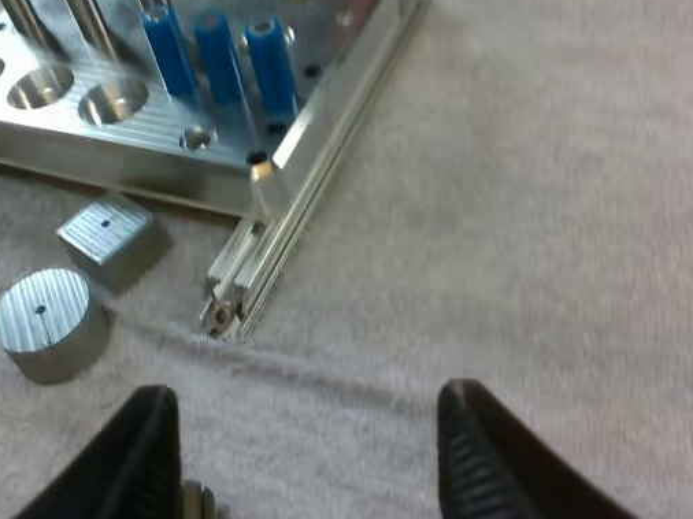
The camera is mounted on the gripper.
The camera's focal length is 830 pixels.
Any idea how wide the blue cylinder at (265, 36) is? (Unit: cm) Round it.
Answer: It measures about 2 cm.
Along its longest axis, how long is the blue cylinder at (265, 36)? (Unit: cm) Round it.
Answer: Around 5 cm long.
